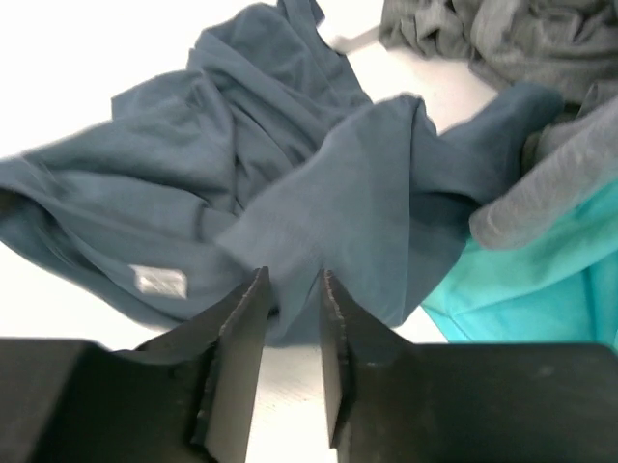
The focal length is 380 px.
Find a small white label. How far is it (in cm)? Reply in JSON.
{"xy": [161, 282], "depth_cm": 21.7}
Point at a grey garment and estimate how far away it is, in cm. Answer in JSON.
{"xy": [558, 43], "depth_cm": 31.8}
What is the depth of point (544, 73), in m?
0.313
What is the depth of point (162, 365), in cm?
4.1
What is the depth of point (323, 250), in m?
0.210
